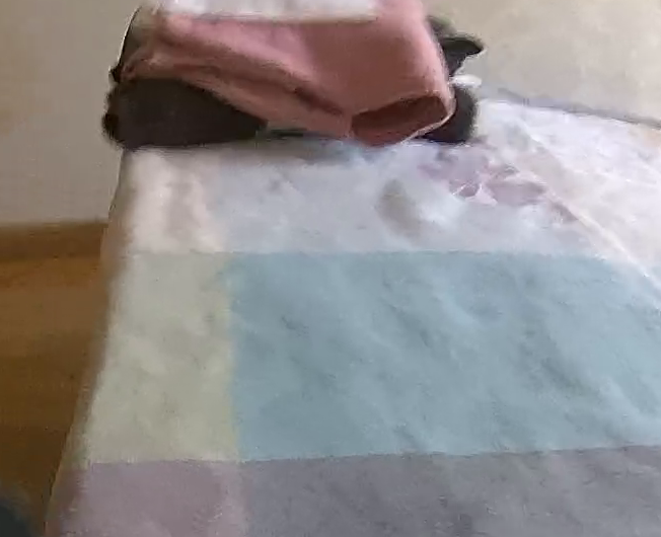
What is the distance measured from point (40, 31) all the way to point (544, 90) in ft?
3.18

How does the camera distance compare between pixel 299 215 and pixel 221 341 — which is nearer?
pixel 221 341

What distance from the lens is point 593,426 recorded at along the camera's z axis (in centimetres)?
29.4

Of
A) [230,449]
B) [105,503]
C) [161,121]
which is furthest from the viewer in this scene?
[161,121]

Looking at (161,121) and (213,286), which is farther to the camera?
(161,121)

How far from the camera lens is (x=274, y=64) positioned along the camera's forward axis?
0.56 meters

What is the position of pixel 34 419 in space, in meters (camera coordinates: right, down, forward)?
(-0.404, 0.200, 0.964)

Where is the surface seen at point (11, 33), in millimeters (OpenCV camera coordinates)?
(-545, -453, 1247)

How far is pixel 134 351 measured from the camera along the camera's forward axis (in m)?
0.31

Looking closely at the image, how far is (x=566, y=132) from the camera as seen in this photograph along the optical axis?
2.458 ft

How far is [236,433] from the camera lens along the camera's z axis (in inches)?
10.57

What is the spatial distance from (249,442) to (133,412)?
0.154 feet

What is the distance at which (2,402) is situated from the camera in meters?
0.99

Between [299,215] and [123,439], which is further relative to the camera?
[299,215]

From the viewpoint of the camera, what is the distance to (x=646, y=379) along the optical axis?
33.2 cm

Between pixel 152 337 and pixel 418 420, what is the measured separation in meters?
0.12

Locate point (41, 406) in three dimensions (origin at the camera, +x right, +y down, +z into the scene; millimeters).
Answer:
(-404, 187, 991)

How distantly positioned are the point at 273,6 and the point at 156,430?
413 mm

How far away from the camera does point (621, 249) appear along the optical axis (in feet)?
1.56

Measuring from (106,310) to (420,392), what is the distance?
5.88 inches

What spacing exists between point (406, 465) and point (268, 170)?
315mm

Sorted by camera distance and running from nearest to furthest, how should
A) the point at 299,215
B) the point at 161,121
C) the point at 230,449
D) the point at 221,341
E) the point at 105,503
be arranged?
the point at 105,503 → the point at 230,449 → the point at 221,341 → the point at 299,215 → the point at 161,121

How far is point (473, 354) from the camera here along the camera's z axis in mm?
333
